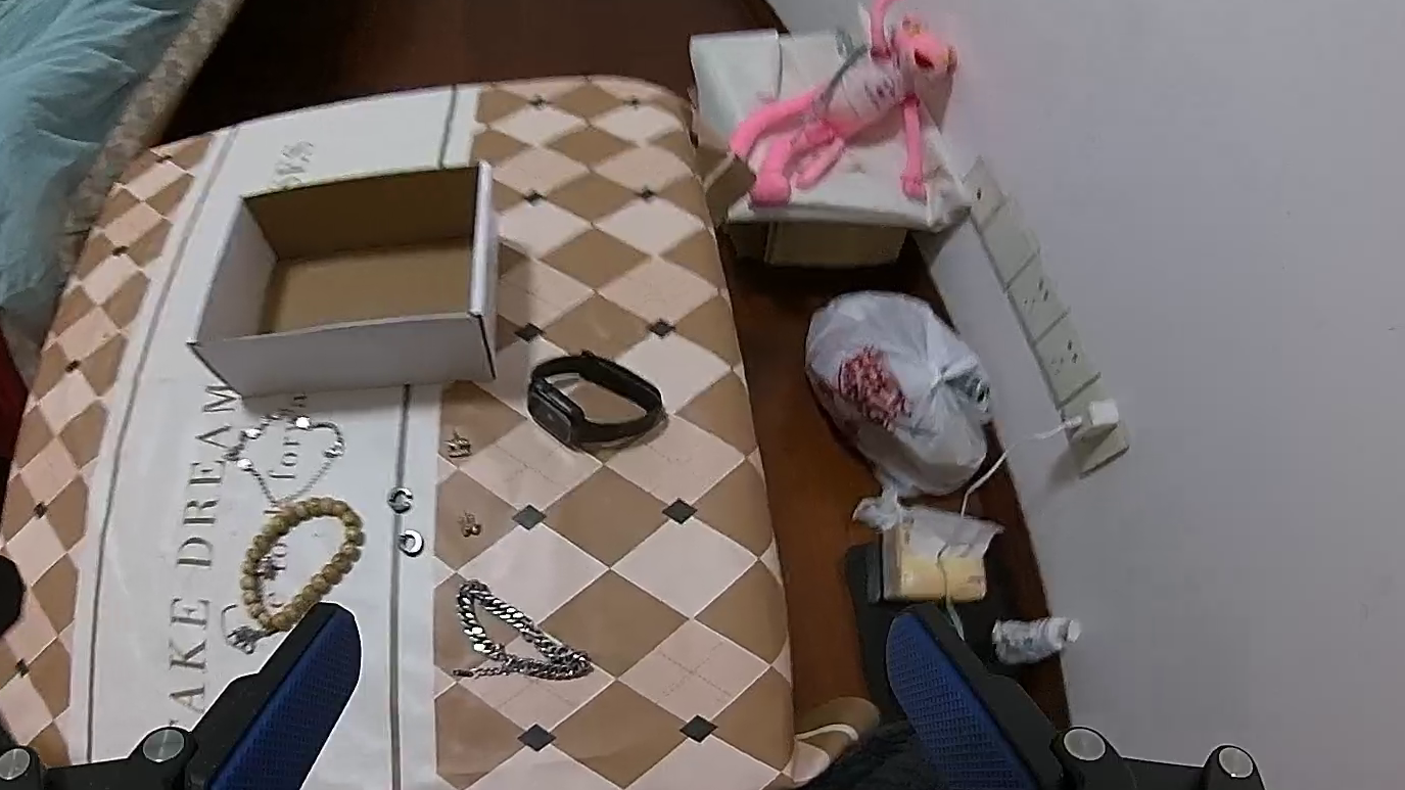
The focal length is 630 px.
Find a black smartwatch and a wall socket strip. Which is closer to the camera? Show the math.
Black smartwatch: at (552, 409), depth ~ 34.0 cm
Wall socket strip: at (1012, 247), depth ~ 69.6 cm
Comparison: 34.0 < 69.6
Closer: black smartwatch
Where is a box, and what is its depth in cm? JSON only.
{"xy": [359, 279], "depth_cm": 40.6}
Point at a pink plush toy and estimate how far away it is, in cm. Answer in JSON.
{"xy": [875, 81], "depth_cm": 76.5}
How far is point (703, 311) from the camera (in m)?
0.41
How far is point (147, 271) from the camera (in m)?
0.41
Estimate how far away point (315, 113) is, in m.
0.49
